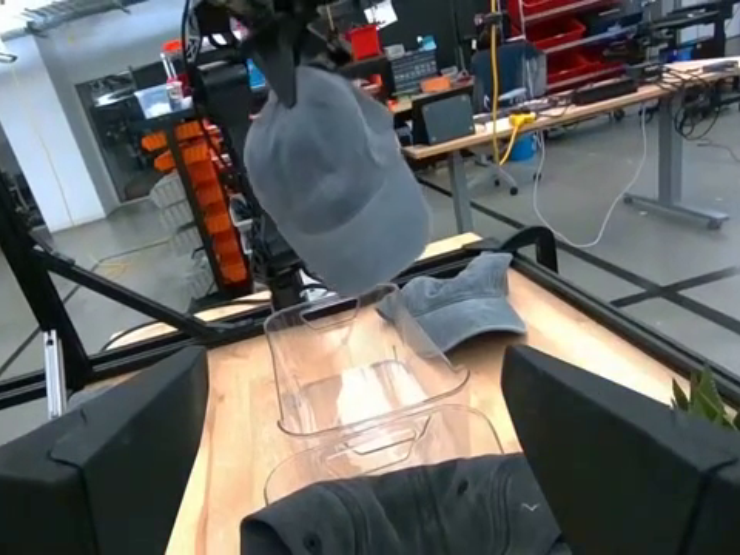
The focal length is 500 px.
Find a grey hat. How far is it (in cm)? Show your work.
Pixel: (461, 309)
Edge pixels: (412, 314), (507, 292)
Size in pixels = √((507 − 412)² + (314 − 292)²) = 98 px
Actual size ≈ 13.6 cm
Depth = focal length × actual size ÷ size in pixels = 500 × 13.6 ÷ 98 = 69.4 cm
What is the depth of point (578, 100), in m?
2.402
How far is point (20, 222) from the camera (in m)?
0.716
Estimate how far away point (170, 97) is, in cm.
274.6
